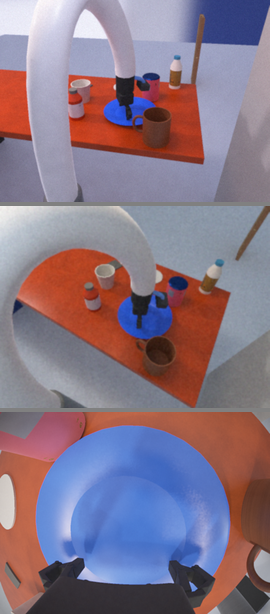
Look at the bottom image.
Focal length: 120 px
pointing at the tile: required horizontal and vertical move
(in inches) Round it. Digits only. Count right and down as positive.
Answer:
-11, 4
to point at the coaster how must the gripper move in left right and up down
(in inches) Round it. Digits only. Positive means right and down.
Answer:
-8, -3
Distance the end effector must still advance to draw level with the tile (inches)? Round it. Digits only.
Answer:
1
